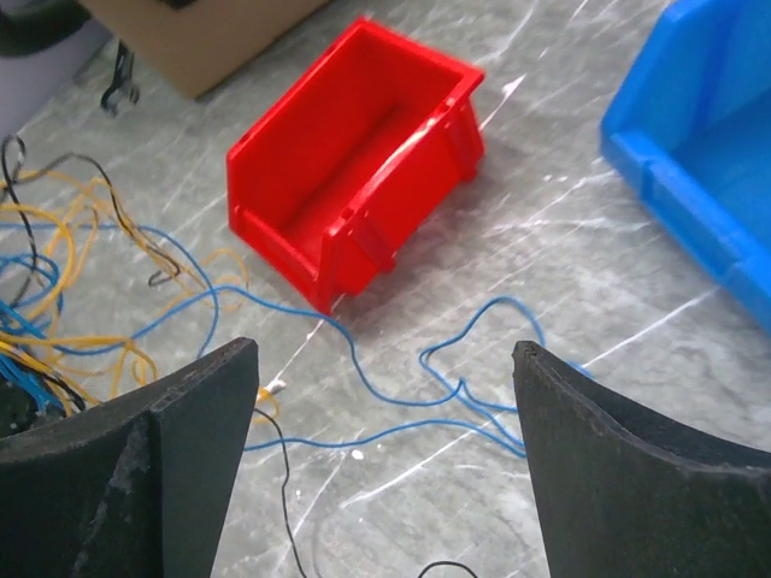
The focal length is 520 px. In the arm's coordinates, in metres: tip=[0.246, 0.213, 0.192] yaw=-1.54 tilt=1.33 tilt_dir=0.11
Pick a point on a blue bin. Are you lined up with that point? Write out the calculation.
Blue bin: pixel (753, 121)
Spot straight below the gripper: (494, 447)
Error right in the image ≈ 0.183 m
Error up in the image ≈ 0.191 m
Image right, in the arm's axes = (cos(yaw), sin(yaw)) = (cos(-1.54), sin(-1.54)) = (0.031, -1.000)
Image up, in the arm's axes = (-sin(yaw), cos(yaw)) = (1.000, 0.031)
Move = error right × image right + error up × image up = 0.183 × (0.031, -1.000) + 0.191 × (1.000, 0.031) = (0.197, -0.177) m
Goal = tip + move = (0.246, 0.213) + (0.197, -0.177) = (0.443, 0.036) m
Length of the move = √(0.197² + (-0.177)²) = 0.265 m
Lined up (within 0.02 m)? 0.265 ≥ 0.02, so no
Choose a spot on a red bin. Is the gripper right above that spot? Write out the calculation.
Red bin: pixel (349, 161)
Spot straight below the gripper: (494, 447)
Error right in the image ≈ -0.100 m
Error up in the image ≈ 0.230 m
Image right, in the arm's axes = (cos(yaw), sin(yaw)) = (cos(-1.54), sin(-1.54)) = (0.031, -1.000)
Image up, in the arm's axes = (-sin(yaw), cos(yaw)) = (1.000, 0.031)
Move = error right × image right + error up × image up = -0.100 × (0.031, -1.000) + 0.230 × (1.000, 0.031) = (0.227, 0.107) m
Goal = tip + move = (0.246, 0.213) + (0.227, 0.107) = (0.473, 0.320) m
Length of the move = √(0.227² + 0.107²) = 0.251 m
Lined up (within 0.02 m)? 0.251 ≥ 0.02, so no
